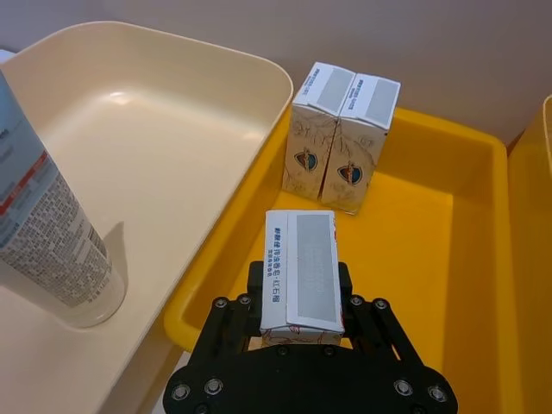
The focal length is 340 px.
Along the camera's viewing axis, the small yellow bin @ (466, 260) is 9.9 inches out.
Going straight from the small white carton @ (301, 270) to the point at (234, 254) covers 3.6 inches.
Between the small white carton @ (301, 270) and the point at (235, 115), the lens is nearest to the small white carton @ (301, 270).
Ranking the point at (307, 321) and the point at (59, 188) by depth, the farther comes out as the point at (59, 188).
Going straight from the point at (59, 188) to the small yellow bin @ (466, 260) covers 10.7 inches.
